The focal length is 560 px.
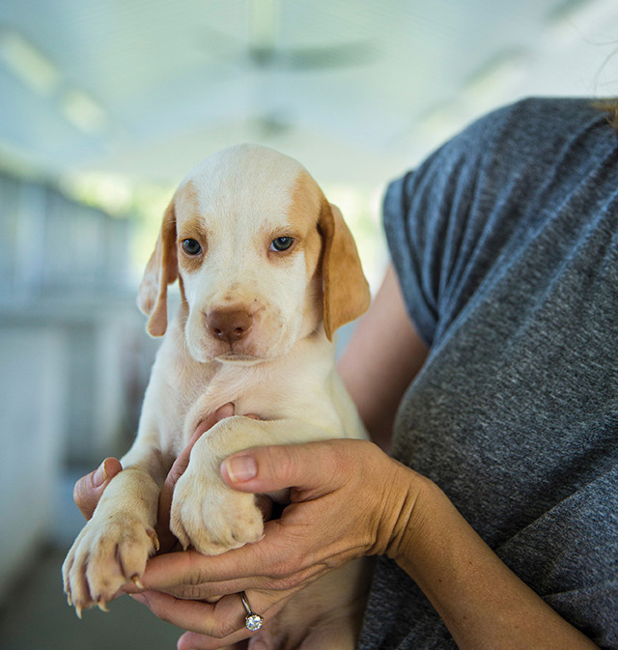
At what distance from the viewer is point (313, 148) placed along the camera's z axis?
40.4ft

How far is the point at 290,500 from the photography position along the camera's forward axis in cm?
115

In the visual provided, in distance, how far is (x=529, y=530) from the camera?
1175 mm

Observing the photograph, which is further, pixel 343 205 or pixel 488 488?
pixel 343 205

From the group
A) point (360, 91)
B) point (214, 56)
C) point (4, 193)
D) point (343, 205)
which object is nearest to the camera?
point (343, 205)

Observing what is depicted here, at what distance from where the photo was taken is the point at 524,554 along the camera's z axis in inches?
46.4

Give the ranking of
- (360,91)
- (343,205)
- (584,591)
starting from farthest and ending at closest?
(360,91) > (343,205) > (584,591)

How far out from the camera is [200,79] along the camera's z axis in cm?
862

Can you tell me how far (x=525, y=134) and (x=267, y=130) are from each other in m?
10.6

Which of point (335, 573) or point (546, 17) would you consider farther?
point (546, 17)

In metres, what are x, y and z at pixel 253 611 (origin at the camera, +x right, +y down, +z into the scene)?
(-0.11, 0.57, 1.11)

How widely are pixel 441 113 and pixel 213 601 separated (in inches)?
412

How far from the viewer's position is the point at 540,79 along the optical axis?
317 inches

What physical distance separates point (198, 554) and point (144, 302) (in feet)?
2.06

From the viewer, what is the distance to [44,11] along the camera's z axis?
5.12 m

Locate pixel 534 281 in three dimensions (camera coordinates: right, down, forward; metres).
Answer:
(0.56, -0.11, 1.39)

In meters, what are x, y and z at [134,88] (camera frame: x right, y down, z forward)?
(-2.39, -3.25, 7.70)

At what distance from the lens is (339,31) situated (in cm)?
808

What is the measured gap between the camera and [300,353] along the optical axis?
52.5 inches

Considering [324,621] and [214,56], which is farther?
[214,56]

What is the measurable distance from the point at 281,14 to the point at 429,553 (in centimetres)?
741

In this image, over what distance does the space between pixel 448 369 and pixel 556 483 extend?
0.35 metres

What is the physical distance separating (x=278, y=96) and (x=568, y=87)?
8046 millimetres
